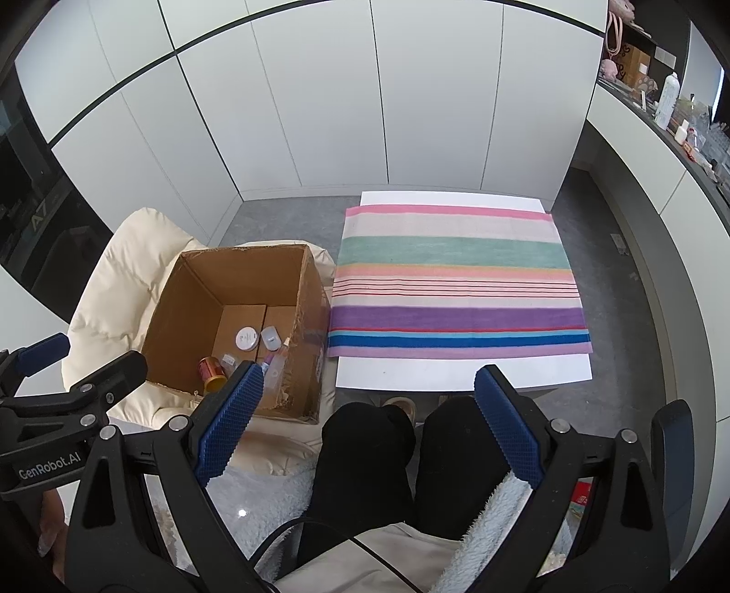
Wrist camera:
Which one is closer to the lens, the surface at x=145, y=195 or the open cardboard box located at x=182, y=309, in this image? Tell me briefly. -> The open cardboard box located at x=182, y=309 is closer.
Report the point-to-point distance between the striped cloth located at x=456, y=283 and the surface at x=268, y=102. A rough figure will do. Tell me briefly. -> It's about 1114 millimeters.
What distance separates the striped cloth located at x=456, y=283 from the camera? A rough figure will do. Tell me briefly. -> Maybe 596 millimeters.
Tell me the distance between the open cardboard box located at x=182, y=309 and the white table located at x=461, y=371. A rough figure will do. Tell me briefly. -> It comes to 579 millimeters.
Report the depth value at the surface at x=340, y=387. A rough figure will do. Tell me briefly. -> Approximately 509 millimeters.
Between the white table located at x=461, y=371 and the surface at x=566, y=99, which is further from where the shot was taken? Tell me briefly. -> The surface at x=566, y=99, it's more distant.
Tell me how far it is between the surface at x=282, y=370 and the surface at x=340, y=387. A rough figure will do. Tell me briefly. -> It comes to 114 millimeters.
Depth difference? the surface at x=268, y=102 vs. the surface at x=282, y=370. A rough figure will do. Tell me briefly. -> By about 512 millimeters.
